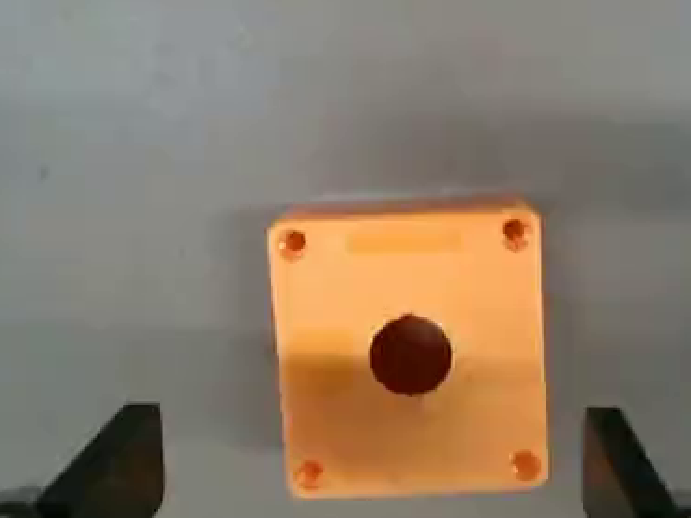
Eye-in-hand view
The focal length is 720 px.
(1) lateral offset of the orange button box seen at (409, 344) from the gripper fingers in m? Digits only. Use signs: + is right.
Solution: 0.006
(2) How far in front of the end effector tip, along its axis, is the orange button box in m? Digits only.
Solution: 0.047
